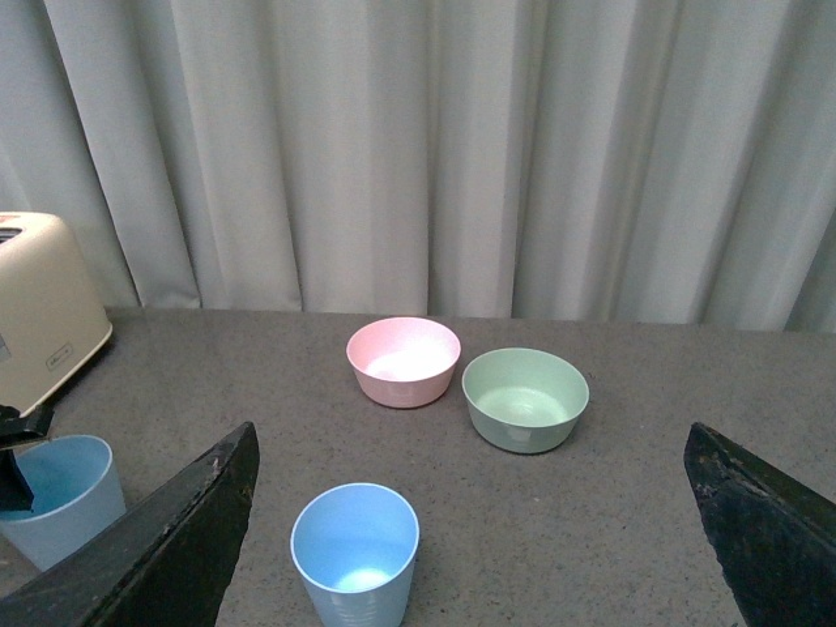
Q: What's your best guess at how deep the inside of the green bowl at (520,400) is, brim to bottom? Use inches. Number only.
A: 1.8
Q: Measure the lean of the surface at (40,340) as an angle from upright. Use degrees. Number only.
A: 2
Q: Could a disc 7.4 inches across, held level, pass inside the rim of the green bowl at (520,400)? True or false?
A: False.
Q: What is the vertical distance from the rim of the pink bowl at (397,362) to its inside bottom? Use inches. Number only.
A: 1.7
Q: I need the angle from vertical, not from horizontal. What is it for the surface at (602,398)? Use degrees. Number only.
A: 90
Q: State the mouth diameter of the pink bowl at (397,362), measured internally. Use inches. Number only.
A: 4.5
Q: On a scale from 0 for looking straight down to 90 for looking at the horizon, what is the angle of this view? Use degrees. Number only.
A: 61
